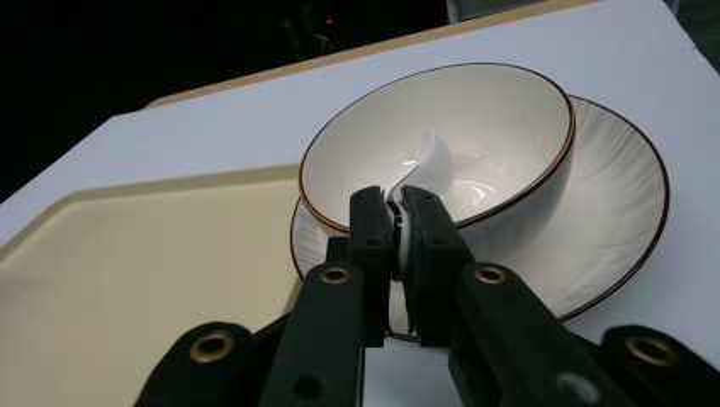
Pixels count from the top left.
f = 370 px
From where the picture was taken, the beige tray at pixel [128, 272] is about 28.8cm away.
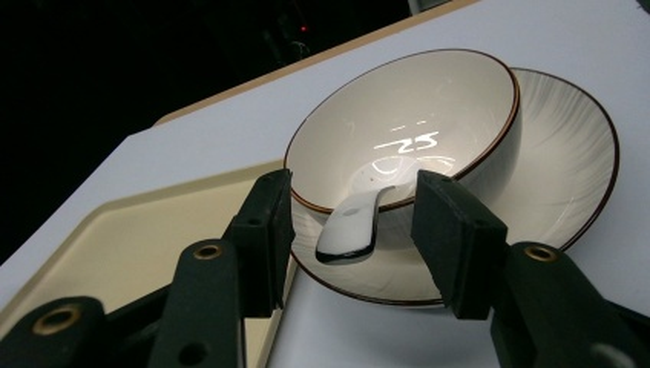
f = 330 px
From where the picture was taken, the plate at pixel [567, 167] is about 16.6cm away.
